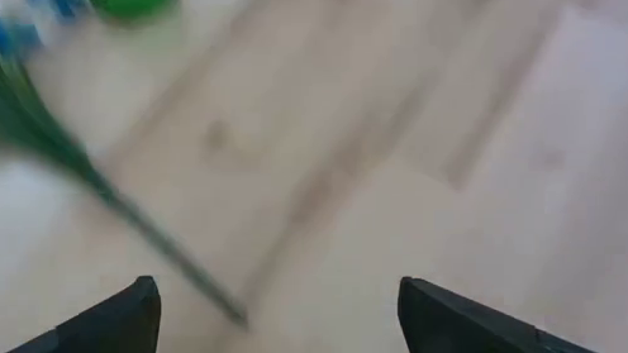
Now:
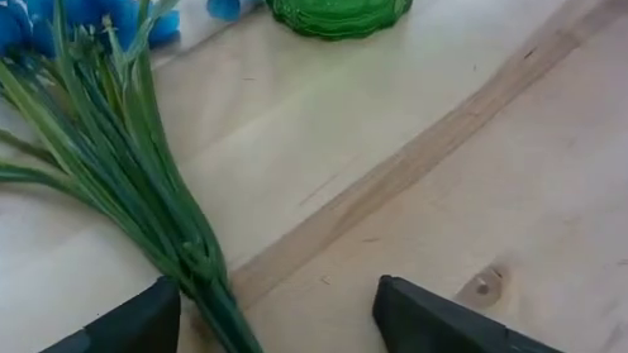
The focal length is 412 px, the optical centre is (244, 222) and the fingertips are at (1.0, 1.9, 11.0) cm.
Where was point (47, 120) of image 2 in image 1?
out of view
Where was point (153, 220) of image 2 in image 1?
[51, 149]
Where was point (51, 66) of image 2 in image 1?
out of view
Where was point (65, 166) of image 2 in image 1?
out of view
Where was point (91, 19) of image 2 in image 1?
out of view
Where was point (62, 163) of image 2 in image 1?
out of view
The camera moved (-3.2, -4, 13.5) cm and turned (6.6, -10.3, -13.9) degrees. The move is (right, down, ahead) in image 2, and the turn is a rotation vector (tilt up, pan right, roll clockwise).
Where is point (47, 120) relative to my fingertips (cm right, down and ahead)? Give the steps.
Match in image 1: out of view, so can't triangulate
Depth ≈ 13.2 cm
Right of the camera = (x - centre x) × depth / focal length = (47 - 244) × 13.2 / 412 = -6.3 cm
Down from the camera = (y - centre y) × depth / focal length = (120 - 222) × 13.2 / 412 = -3.3 cm
Offset = (right, down, depth) - fingertips = (-6.3, -3.3, 13.2) - (1.0, 1.9, 11.0) = (-7.3, -5.2, 2.2) cm
Between the fingers? no
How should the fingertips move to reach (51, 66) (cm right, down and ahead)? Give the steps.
Match in image 1: out of view, so can't triangulate
Depth ≈ 14.7 cm
Right of the camera = (x - centre x) × depth / focal length = (51 - 244) × 14.7 / 412 = -6.9 cm
Down from the camera = (y - centre y) × depth / focal length = (66 - 222) × 14.7 / 412 = -5.6 cm
Offset = (right, down, depth) - fingertips = (-6.9, -5.6, 14.7) - (1.0, 1.9, 11.0) = (-7.9, -7.5, 3.7) cm
Between the fingers? no
